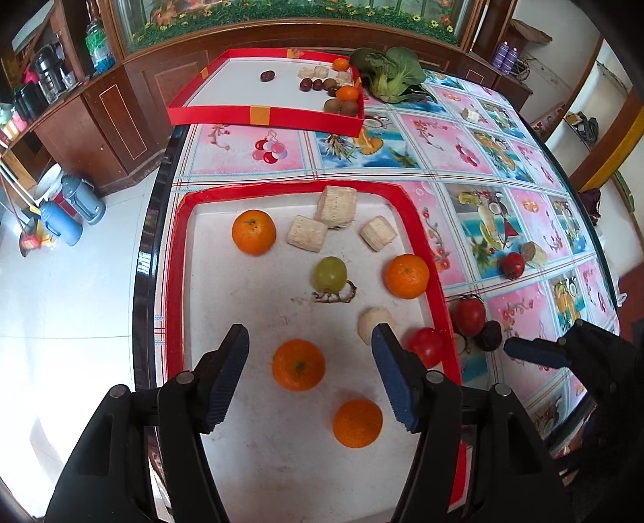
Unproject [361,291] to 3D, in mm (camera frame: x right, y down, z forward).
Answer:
(42, 23, 199)

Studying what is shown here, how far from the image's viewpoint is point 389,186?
21.7 cm

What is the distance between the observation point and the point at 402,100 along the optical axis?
13.66 inches

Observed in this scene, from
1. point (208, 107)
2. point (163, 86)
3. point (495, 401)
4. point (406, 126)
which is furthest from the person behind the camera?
point (163, 86)

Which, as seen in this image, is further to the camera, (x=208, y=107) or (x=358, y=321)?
(x=208, y=107)

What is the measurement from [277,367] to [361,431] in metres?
0.07

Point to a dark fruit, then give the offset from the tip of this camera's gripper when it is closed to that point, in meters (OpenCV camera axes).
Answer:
(488,336), offset (0.160, 0.030, 0.042)

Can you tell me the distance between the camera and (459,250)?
22.9cm

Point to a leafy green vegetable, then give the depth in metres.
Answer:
[392, 74], 0.286 metres

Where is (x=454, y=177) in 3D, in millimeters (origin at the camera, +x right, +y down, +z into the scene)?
(190, -114, 272)

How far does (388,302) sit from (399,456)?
5.25 inches

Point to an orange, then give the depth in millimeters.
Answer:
(299, 365), 144 millimeters

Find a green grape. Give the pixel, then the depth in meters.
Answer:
[330, 274], 0.179 meters

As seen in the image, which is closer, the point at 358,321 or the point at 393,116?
the point at 358,321

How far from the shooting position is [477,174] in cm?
28.1

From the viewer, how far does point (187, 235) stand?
195mm

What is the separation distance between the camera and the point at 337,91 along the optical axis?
0.29 m

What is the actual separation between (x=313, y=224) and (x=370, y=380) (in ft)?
0.43

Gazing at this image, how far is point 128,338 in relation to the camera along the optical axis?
2.775 feet

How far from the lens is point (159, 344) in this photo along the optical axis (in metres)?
0.16

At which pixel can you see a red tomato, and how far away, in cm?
[425, 345], 16.1 cm

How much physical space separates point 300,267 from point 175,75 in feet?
4.17
